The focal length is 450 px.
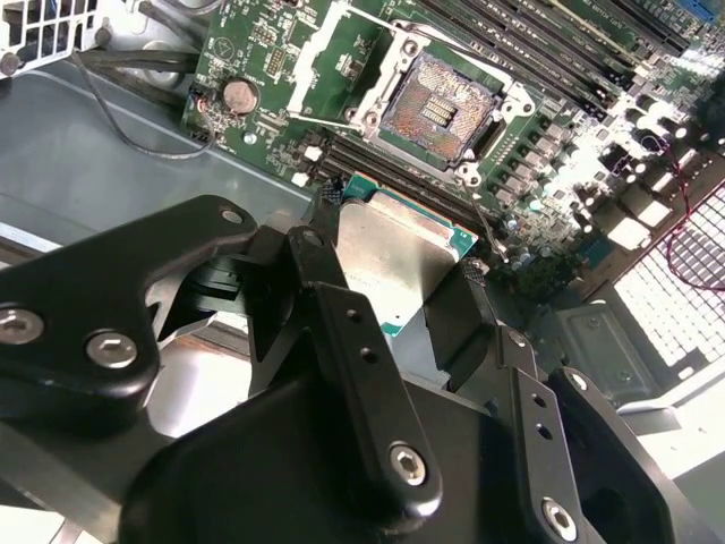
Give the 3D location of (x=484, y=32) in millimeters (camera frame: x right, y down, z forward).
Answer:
(69, -134, 251)

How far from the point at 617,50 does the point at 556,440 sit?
0.778ft

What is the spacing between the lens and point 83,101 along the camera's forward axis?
0.867ft

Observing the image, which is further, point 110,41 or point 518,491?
point 110,41

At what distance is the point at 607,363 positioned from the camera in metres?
0.27

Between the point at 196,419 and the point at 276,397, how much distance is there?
0.41 m

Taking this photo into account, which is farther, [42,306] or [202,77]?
[202,77]

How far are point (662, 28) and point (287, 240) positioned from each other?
25.7 cm

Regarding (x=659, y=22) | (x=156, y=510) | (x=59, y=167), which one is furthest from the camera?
(x=659, y=22)

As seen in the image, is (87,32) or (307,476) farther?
(87,32)

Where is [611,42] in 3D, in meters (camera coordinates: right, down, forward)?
(0.128, -0.116, 0.227)

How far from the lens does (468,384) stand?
11.5 centimetres

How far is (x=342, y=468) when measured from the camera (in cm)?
6.6

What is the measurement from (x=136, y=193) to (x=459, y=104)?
0.632ft

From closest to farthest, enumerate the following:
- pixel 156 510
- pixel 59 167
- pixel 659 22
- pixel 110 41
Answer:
1. pixel 156 510
2. pixel 59 167
3. pixel 659 22
4. pixel 110 41

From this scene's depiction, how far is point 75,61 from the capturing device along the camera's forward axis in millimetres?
259

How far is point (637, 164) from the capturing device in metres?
0.29

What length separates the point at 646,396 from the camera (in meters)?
0.24

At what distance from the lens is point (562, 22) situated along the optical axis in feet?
0.81

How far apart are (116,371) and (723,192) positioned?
1.074ft

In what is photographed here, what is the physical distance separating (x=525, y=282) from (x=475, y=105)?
5.87 inches

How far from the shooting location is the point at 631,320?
0.938ft

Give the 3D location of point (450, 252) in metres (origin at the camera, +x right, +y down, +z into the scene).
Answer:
(0.030, -0.006, 0.152)
